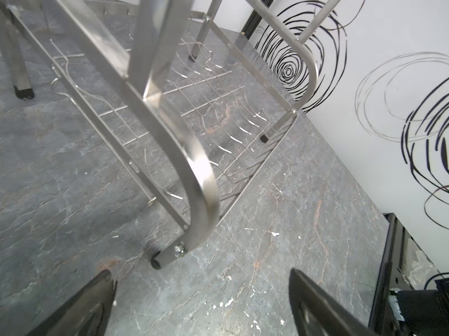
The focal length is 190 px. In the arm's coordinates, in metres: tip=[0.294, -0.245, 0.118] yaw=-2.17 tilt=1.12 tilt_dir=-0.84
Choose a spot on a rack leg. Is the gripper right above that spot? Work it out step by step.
Rack leg: pixel (2, 27)
Where the gripper would land: (145, 292)
Error right in the picture ≈ -0.162 m
Error up in the picture ≈ 0.166 m
Picture right, in the arm's axes = (cos(yaw), sin(yaw)) = (cos(-2.17), sin(-2.17)) = (-0.564, -0.826)
Picture up, in the arm's axes = (-sin(yaw), cos(yaw)) = (0.826, -0.564)
Move = error right × picture right + error up × picture up = -0.162 × (-0.564, -0.826) + 0.166 × (0.826, -0.564) = (0.228, 0.040) m
Goal = tip + move = (0.294, -0.245) + (0.228, 0.040) = (0.522, -0.205) m
Length of the move = √(0.228² + 0.040²) = 0.231 m
Lined up (within 0.02 m)? 0.231 ≥ 0.02, so no
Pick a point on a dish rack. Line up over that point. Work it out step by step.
Dish rack: pixel (193, 167)
Where the gripper would land: (145, 292)
Error right in the picture ≈ -0.020 m (as if seen from straight overhead; perspective puts the point's pixel right of the landing spot)
Error up in the picture ≈ 0.037 m
Picture right, in the arm's axes = (cos(yaw), sin(yaw)) = (cos(-2.17), sin(-2.17)) = (-0.564, -0.826)
Picture up, in the arm's axes = (-sin(yaw), cos(yaw)) = (0.826, -0.564)
Move = error right × picture right + error up × picture up = -0.020 × (-0.564, -0.826) + 0.037 × (0.826, -0.564) = (0.042, -0.004) m
Goal = tip + move = (0.294, -0.245) + (0.042, -0.004) = (0.336, -0.249) m
Length of the move = √(0.042² + (-0.004)²) = 0.042 m
Lined up before moving (within 0.02 m)? 0.042 ≥ 0.02, so no
